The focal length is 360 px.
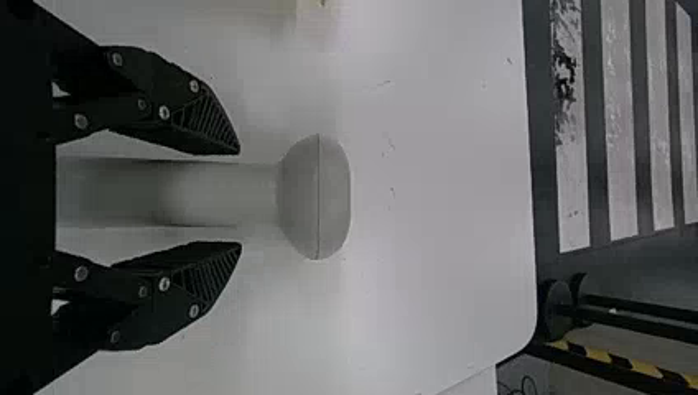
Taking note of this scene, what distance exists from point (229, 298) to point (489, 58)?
0.339m

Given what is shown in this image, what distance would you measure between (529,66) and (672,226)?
8.726 feet

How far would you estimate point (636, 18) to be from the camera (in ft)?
9.438

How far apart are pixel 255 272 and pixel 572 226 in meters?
2.334

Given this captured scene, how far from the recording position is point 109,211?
0.146 metres

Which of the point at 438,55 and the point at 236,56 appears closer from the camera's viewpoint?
the point at 236,56

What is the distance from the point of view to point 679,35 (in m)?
3.583

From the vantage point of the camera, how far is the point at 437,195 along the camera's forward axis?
12.56 inches

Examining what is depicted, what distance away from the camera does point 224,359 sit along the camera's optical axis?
21.0cm

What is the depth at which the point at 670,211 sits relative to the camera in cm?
326.3

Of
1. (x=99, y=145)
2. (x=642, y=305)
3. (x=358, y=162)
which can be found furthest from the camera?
(x=642, y=305)

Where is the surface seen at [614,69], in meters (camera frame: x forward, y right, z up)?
(2.578, 1.894, 0.919)

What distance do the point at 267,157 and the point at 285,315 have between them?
10.3cm

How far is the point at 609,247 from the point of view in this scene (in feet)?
7.998

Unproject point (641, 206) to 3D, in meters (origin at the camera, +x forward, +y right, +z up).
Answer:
(2.819, 2.281, -0.084)

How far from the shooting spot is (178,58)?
0.201m

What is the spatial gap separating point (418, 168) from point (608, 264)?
2739 millimetres

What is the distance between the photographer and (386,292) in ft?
0.924

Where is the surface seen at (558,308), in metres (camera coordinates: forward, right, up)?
(1.884, 1.084, -0.599)

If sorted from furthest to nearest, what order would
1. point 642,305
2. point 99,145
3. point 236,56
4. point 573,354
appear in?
1. point 642,305
2. point 573,354
3. point 236,56
4. point 99,145

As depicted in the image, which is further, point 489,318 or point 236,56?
point 489,318

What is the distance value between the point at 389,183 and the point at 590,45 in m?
2.752

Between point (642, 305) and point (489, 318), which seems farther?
point (642, 305)
